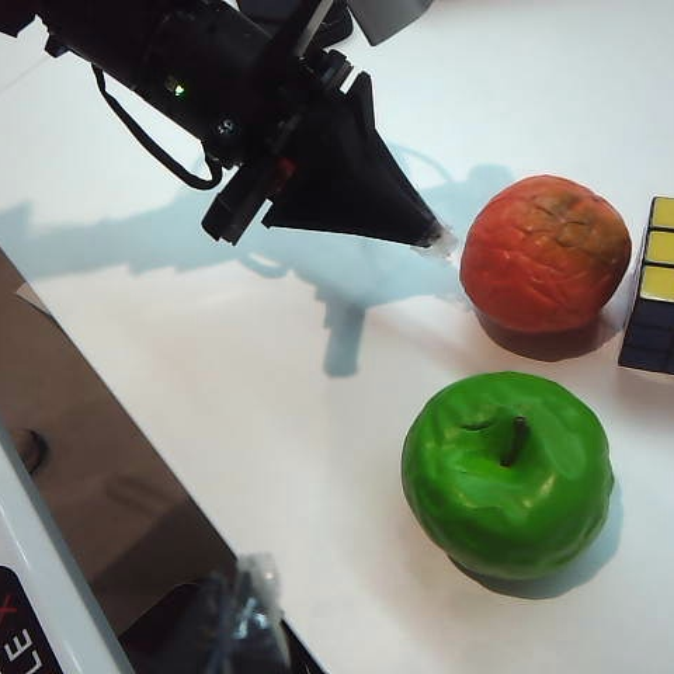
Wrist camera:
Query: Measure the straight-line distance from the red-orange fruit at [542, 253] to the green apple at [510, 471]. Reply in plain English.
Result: 0.097 m
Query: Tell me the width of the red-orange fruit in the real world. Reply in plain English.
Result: 0.069 m, roughly.
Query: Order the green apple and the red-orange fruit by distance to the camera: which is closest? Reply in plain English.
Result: That's the green apple.
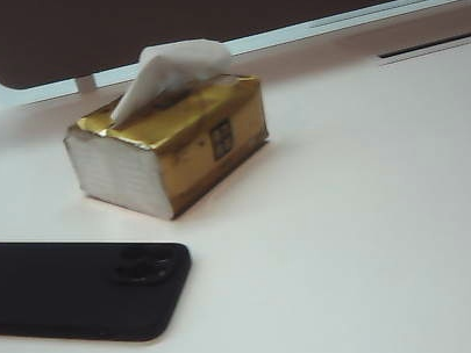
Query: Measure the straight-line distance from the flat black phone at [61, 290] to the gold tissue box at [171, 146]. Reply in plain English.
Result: 0.122 m
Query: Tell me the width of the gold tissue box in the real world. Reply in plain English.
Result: 0.077 m, roughly.
